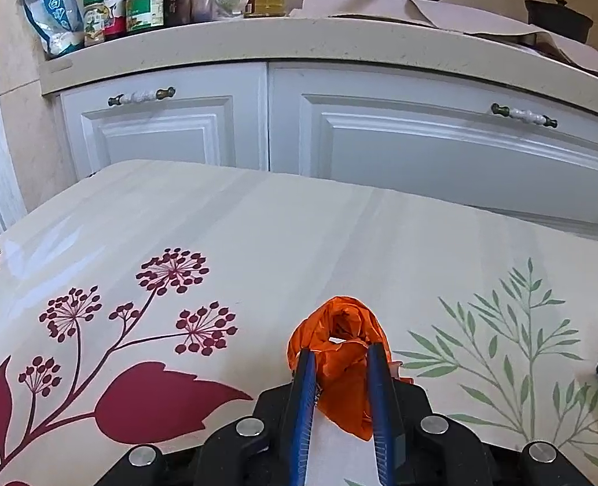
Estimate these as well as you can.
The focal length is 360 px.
Point (41, 357) or point (173, 69), which one's closer?
Point (41, 357) is in front.
distance from camera to point (303, 59)?
Point (303, 59) sits about 44.9 centimetres away.
Estimate, in the real 3D scene, the distance from point (450, 343) to point (173, 69).
50.2 centimetres or so.
Can you tell me which is farther away, point (191, 364) or point (430, 97)?
Looks like point (430, 97).
i need the depth for point (504, 353)
It's 17.6 centimetres away.
what is distance of point (450, 343) to the camera
About 18.6 centimetres.
